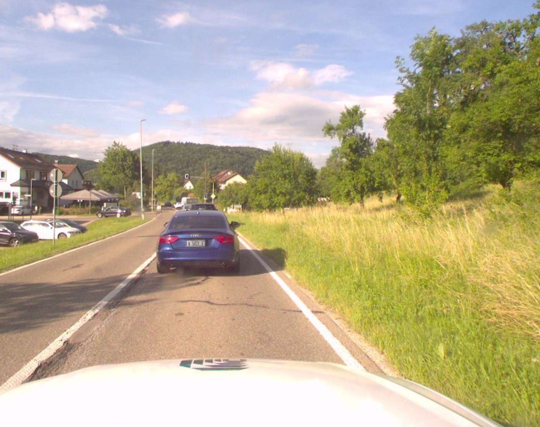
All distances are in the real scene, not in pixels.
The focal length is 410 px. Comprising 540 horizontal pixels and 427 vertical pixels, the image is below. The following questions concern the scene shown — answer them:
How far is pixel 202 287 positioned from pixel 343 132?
86.0 feet

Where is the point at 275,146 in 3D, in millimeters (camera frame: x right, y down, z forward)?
(231, -6036, 37553)

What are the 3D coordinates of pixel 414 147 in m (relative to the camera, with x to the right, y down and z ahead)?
(4.70, -2.23, 14.74)

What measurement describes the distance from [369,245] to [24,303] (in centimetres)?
833

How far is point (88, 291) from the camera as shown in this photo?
681 centimetres

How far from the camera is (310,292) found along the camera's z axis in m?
7.26

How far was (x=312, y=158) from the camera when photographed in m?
50.3

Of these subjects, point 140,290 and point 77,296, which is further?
point 140,290

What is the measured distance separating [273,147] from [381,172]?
10.0 m

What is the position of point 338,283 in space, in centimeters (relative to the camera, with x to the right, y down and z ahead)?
(109, 117, 728)

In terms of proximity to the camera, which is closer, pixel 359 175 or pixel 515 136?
pixel 515 136

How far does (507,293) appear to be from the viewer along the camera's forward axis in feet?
18.4

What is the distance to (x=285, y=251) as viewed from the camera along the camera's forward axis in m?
11.6

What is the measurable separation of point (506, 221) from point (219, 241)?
6726 millimetres

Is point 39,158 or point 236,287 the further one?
point 39,158

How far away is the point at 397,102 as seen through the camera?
14.4 metres

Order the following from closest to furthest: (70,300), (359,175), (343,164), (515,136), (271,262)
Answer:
(70,300) < (271,262) < (515,136) < (359,175) < (343,164)

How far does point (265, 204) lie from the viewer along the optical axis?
116 feet

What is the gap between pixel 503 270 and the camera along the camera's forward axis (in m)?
6.14

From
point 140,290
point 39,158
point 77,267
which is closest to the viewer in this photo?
point 140,290

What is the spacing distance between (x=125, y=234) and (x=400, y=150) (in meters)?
13.7

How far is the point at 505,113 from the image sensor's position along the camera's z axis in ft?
63.1

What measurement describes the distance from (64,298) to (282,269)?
16.2ft
